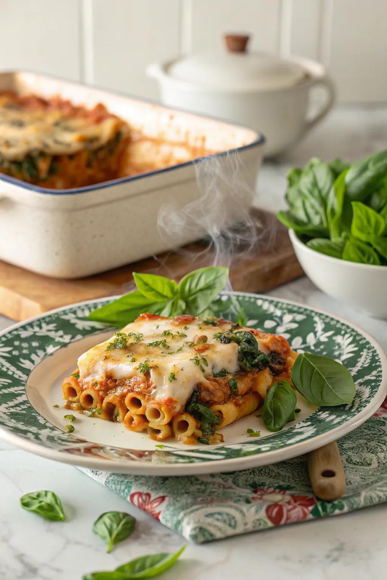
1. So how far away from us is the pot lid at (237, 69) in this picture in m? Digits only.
1.41
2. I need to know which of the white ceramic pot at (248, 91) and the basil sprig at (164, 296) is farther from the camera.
white ceramic pot
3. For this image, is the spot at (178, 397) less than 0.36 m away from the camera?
no
